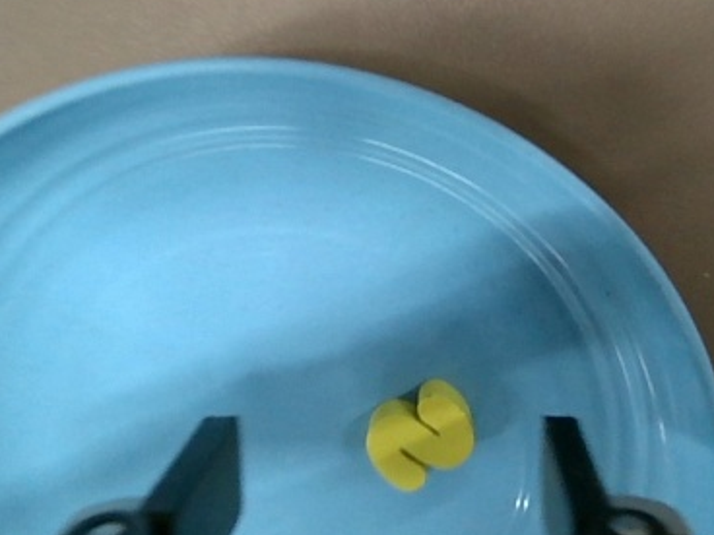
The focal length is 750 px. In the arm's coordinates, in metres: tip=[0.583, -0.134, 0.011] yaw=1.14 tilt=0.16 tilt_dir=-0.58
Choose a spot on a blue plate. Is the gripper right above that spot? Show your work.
Blue plate: pixel (586, 243)
Where the gripper would land: (390, 440)
Offset right in the image ≈ 0.041 m
Offset up in the image ≈ 0.048 m
Image right, in the arm's axes = (cos(yaw), sin(yaw)) = (cos(1.14), sin(1.14)) = (0.418, 0.909)
Image up, in the arm's axes = (-sin(yaw), cos(yaw)) = (-0.909, 0.418)
Move = offset right * image right + offset up * image up = 0.041 * (0.418, 0.909) + 0.048 * (-0.909, 0.418) = (-0.026, 0.057) m
Target = tip + move = (0.583, -0.134) + (-0.026, 0.057) = (0.557, -0.077) m
Length of the move = sqrt((-0.026)^2 + 0.057^2) = 0.063 m
Lined up (within 0.02 m)? 0.063 >= 0.02, so no
